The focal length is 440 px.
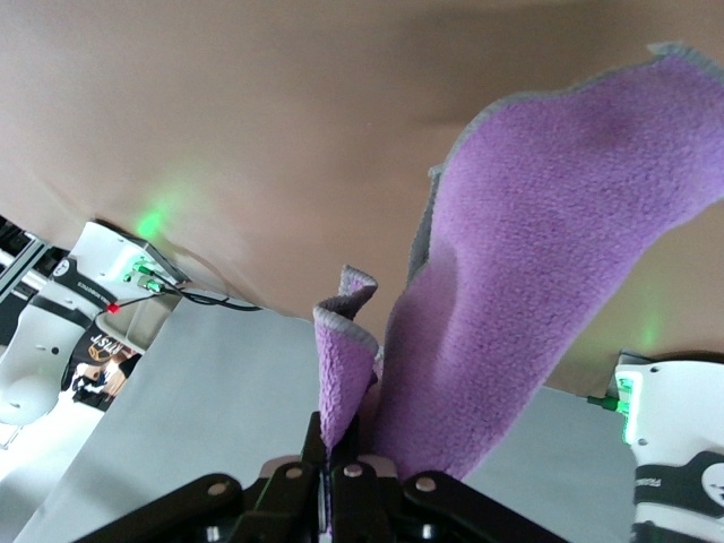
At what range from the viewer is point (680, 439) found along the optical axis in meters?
0.417

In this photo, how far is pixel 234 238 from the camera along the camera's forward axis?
68.1cm

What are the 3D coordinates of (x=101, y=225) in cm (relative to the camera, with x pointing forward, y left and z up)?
(89.4, 54.3, 9.8)

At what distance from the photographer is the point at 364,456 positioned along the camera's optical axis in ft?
0.441

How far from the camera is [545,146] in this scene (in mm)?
149

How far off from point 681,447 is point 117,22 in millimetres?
643

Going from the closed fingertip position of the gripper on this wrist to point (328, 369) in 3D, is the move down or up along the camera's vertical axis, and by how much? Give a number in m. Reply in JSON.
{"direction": "up", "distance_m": 0.029}

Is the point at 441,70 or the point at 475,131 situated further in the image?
the point at 441,70

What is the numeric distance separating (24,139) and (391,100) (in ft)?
2.238

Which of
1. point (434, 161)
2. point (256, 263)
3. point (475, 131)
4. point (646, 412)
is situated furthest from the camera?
point (256, 263)

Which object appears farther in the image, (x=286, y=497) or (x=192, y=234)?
(x=192, y=234)

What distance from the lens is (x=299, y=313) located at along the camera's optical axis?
876 mm

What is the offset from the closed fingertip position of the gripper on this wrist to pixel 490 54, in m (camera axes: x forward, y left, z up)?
(0.099, -0.087, 0.192)

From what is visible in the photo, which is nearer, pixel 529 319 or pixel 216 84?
pixel 529 319

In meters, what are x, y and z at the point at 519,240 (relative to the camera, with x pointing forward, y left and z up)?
(0.149, -0.053, 0.011)

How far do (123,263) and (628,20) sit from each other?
0.927 meters

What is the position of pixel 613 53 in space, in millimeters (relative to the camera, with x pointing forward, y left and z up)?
(235, -135, 119)

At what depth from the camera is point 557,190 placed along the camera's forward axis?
0.475 feet

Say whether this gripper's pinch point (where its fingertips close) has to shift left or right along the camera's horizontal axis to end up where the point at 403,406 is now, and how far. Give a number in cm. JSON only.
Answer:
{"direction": "right", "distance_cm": 2.4}

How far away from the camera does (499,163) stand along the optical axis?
15.6cm

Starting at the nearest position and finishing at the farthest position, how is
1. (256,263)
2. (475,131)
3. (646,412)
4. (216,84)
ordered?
(475,131) → (216,84) → (646,412) → (256,263)

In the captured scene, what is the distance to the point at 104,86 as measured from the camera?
46.8 centimetres

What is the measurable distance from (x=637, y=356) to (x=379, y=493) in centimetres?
48.8

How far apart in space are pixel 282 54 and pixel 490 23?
16.0 centimetres

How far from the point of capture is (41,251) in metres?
1.398

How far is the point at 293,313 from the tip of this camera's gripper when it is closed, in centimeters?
74.3

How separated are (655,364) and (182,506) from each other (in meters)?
0.514
